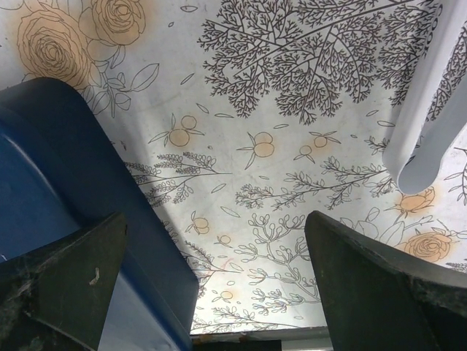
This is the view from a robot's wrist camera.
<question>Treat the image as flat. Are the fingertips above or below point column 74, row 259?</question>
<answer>The fingertips appear above point column 74, row 259 in the image.</answer>
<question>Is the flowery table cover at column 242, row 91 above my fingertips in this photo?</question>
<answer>Yes.</answer>
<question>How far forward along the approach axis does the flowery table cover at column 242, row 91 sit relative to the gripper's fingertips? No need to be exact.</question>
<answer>2 inches or so.</answer>
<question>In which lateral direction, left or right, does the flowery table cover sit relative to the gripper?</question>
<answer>Looks like right.</answer>
